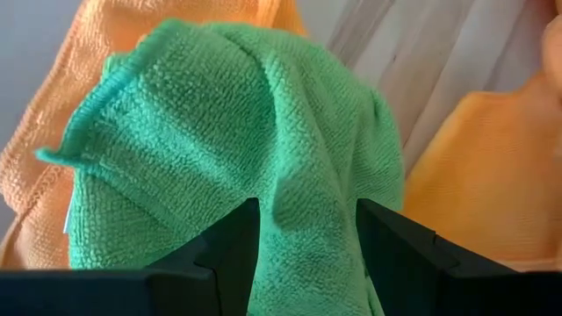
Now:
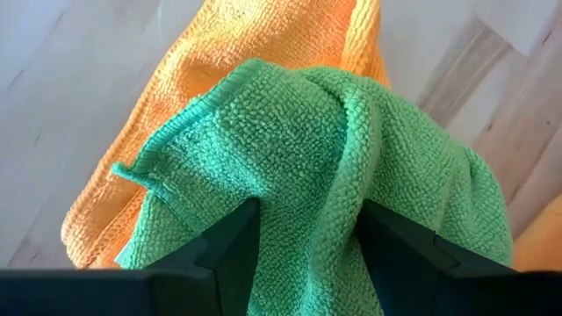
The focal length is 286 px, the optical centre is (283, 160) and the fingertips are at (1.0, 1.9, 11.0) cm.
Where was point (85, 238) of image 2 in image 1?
[22, 183]
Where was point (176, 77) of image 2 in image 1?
[98, 20]
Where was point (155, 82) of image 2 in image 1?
[78, 25]
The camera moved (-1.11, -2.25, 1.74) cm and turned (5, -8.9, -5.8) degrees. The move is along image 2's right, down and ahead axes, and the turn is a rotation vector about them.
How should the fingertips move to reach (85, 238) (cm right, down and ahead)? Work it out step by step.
In image 1: (22, 183)
Lens distortion: small
Without the rotation = (22, 183) rotated by (-5, 8.9, 5.8) degrees = (90, 183)
Disparity in y = 183 - 238 = -55 px
Pixels from centre = 183 - 160 = 23 px
Depth = (focal length · move down - pixels from centre · move ahead) / disparity = (286 · (-2.25) - 23 · 1.74) / (-55) = (-643.5 - 40.02) / (-55) = -683.52 / (-55) = 12.4 cm
Right of the camera = (x - centre x) · depth / focal length = (85 - 283) · 12.4 / 286 = -8.6 cm
Down from the camera = (y - centre y) · depth / focal length = (238 - 160) · 12.4 / 286 = 3.4 cm
From the fingertips = (right, down, depth) - fingertips = (-8.6, 3.4, 12.4) - (1.0, 1.9, 11.0) = (-9.6, 1.5, 1.4) cm
Between the fingers? no
